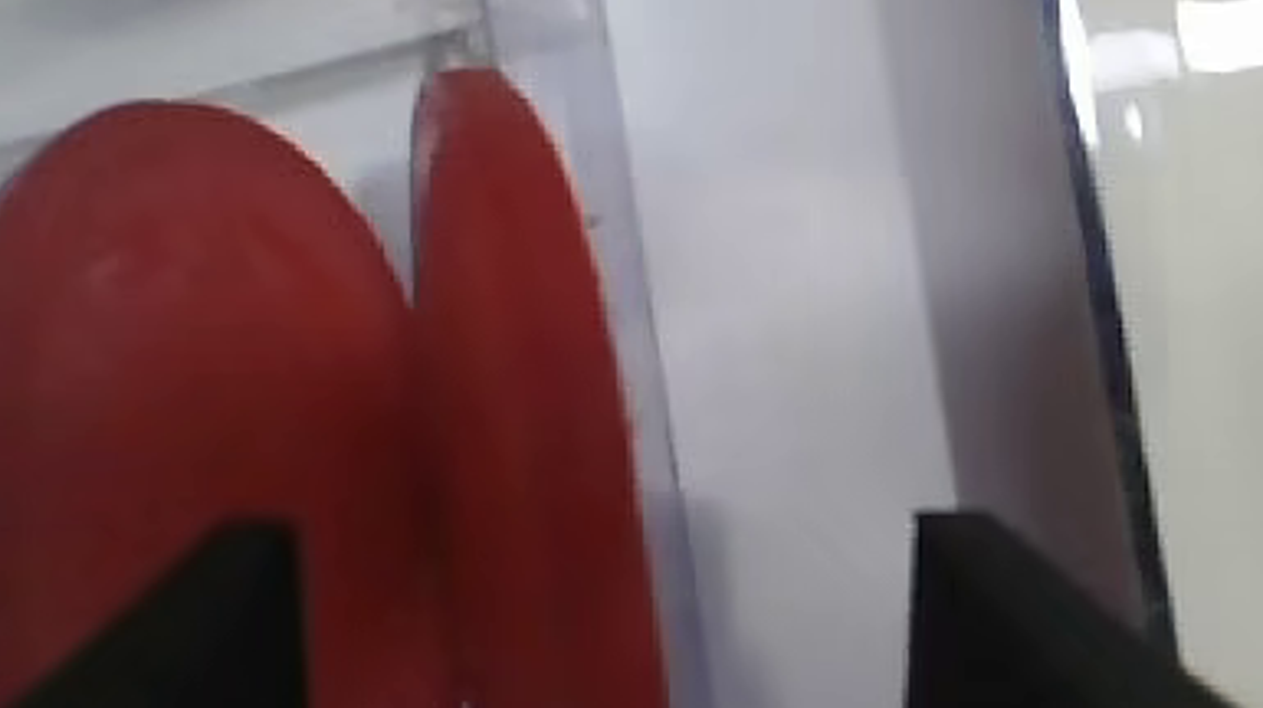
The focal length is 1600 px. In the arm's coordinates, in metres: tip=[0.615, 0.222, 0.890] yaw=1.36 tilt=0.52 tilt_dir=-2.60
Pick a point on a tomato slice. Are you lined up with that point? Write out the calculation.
Tomato slice: pixel (549, 598)
Spot straight below the gripper: (609, 629)
Offset right in the picture ≈ -0.005 m
Offset up in the picture ≈ 0.002 m
Picture right, in the arm's axes = (cos(yaw), sin(yaw)) = (cos(1.36), sin(1.36)) = (0.209, 0.978)
Picture up, in the arm's axes = (-sin(yaw), cos(yaw)) = (-0.978, 0.209)
Move = offset right * picture right + offset up * picture up = -0.005 * (0.209, 0.978) + 0.002 * (-0.978, 0.209) = (-0.003, -0.004) m
Goal = tip + move = (0.615, 0.222) + (-0.003, -0.004) = (0.612, 0.218) m
Length of the move = sqrt((-0.003)^2 + (-0.004)^2) = 0.005 m
Lined up (within 0.02 m)? 0.005 < 0.02, so yes
